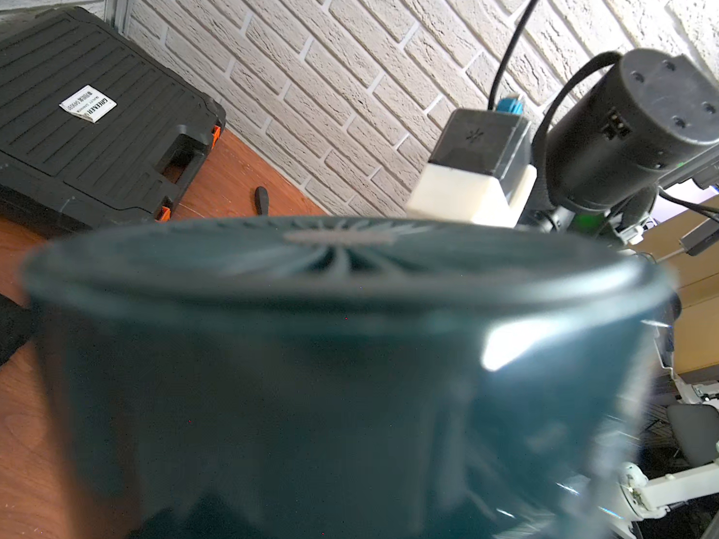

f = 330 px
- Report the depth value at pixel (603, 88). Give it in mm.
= 171
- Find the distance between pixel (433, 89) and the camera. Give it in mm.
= 639
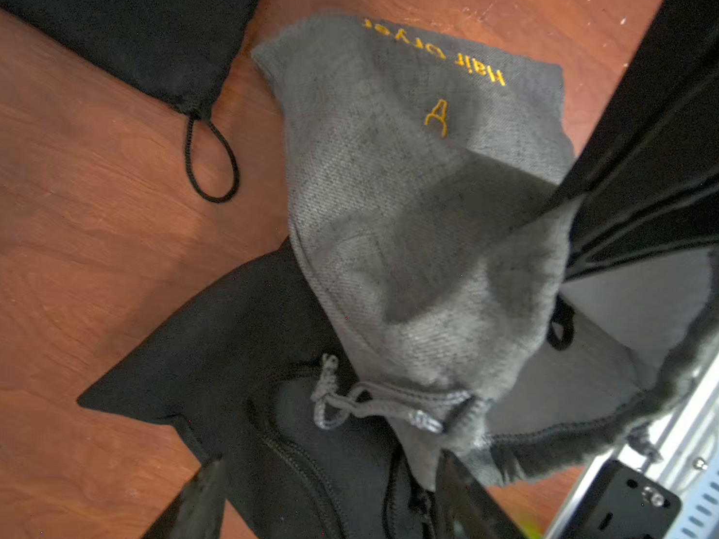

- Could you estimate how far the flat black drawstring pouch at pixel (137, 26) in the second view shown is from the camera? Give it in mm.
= 196
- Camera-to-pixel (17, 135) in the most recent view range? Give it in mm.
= 195
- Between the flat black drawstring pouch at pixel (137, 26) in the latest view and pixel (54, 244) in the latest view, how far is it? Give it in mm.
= 142
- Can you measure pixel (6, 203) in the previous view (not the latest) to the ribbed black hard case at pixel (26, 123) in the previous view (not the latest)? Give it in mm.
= 93
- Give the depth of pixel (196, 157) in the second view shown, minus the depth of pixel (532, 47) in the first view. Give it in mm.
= -363
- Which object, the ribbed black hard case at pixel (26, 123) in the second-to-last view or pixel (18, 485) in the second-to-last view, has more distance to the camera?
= ribbed black hard case at pixel (26, 123) in the second-to-last view
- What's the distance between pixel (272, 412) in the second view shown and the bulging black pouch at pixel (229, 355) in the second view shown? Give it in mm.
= 45
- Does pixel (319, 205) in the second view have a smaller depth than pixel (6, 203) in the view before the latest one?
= yep
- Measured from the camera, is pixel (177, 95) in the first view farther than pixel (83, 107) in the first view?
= yep
